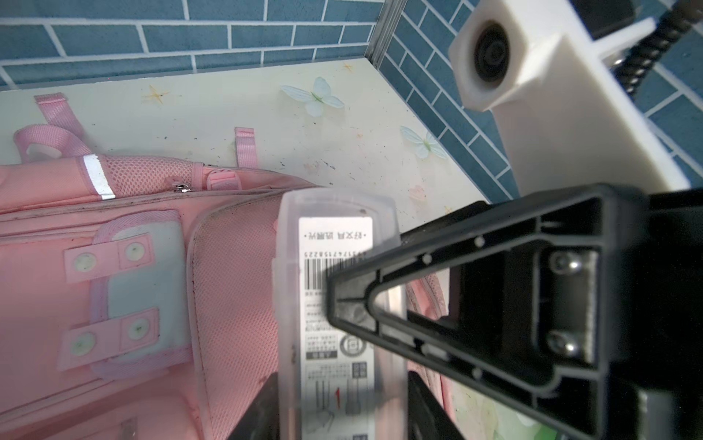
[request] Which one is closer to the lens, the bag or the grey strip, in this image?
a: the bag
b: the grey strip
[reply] a
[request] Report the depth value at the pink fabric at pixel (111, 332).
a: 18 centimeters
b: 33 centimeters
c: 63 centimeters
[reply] a
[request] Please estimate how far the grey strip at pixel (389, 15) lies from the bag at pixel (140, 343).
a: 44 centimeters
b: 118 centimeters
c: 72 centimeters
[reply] c
